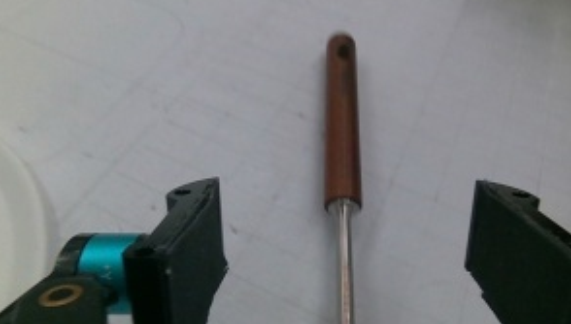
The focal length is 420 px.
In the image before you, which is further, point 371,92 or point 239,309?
point 371,92

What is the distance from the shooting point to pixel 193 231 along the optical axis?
83mm

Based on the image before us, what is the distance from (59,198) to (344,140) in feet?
0.445

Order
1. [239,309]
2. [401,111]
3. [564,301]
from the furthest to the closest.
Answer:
[401,111] → [239,309] → [564,301]

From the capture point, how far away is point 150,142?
0.724ft

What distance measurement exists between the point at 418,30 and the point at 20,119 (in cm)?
25.0

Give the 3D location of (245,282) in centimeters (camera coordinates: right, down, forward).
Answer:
(-1.7, 5.1, 17.7)

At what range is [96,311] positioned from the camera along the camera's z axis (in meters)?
0.062

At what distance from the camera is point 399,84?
259 mm

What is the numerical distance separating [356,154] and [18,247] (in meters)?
0.149

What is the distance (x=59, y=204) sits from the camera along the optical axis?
196mm

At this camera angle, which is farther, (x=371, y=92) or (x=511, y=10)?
(x=511, y=10)

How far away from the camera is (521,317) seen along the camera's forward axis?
8.0cm

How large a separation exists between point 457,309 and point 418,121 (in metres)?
0.109

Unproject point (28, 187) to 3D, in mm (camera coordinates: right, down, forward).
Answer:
(-114, 11, 191)

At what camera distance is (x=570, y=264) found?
0.223 feet

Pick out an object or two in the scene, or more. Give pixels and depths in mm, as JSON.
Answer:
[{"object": "reddish-brown wooden handle", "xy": [342, 121], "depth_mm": 213}, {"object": "thin shiny metal shaft", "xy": [344, 305], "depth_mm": 162}]

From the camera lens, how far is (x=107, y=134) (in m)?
0.223
